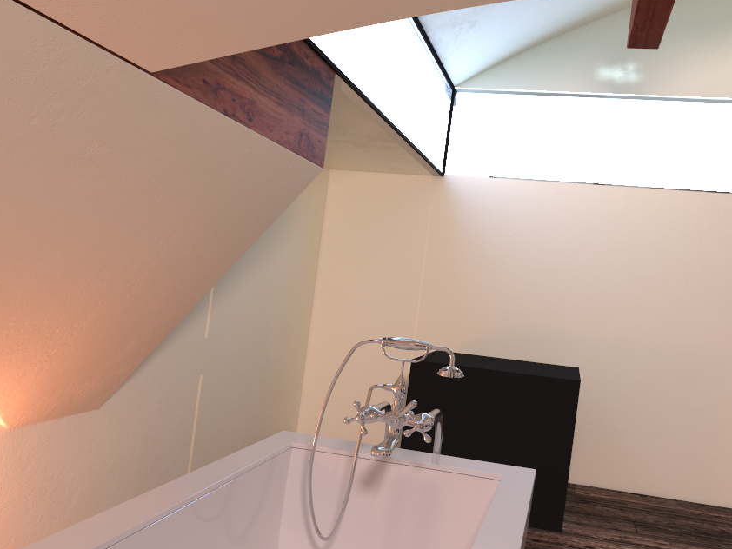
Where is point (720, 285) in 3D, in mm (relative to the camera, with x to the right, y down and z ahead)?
(2185, 67, 4700)

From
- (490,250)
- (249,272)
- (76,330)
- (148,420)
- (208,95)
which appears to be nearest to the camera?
(208,95)

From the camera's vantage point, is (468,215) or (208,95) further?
(468,215)

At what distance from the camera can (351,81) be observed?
9.88ft

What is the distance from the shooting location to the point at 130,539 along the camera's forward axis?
1459 millimetres

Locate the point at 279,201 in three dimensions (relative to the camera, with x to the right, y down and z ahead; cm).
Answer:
(-31, -26, 275)

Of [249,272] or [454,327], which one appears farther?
[454,327]

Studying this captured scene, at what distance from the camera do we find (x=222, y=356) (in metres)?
4.06

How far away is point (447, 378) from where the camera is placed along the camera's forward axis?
13.1ft

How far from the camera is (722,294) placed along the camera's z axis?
4695 millimetres

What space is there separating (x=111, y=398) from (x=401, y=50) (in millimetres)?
2175

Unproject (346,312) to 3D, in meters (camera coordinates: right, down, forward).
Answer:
(-0.13, 0.26, 5.31)

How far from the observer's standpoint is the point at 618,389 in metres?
4.84

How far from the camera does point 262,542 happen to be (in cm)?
214

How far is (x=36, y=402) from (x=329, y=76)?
1500 millimetres

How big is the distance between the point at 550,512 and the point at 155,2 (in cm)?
325

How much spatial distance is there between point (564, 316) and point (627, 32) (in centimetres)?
188

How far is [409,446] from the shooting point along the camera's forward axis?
160 inches

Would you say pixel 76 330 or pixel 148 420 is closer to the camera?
pixel 76 330

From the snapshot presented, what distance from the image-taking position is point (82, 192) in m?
1.82

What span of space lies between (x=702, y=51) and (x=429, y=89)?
5.79 feet

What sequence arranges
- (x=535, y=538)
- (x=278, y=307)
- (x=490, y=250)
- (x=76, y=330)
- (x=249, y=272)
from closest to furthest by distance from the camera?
1. (x=76, y=330)
2. (x=535, y=538)
3. (x=249, y=272)
4. (x=278, y=307)
5. (x=490, y=250)

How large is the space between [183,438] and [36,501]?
3.46ft
